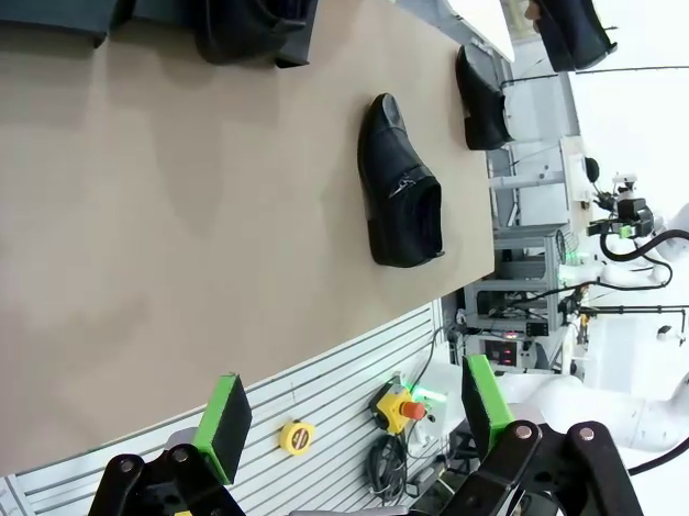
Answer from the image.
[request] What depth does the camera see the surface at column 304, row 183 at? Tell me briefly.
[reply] That's 50.4 cm.
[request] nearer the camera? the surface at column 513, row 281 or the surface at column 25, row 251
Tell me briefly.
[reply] It looks like the surface at column 25, row 251 is nearer.
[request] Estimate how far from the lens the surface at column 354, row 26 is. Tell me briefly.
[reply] Depth: 58.3 cm.
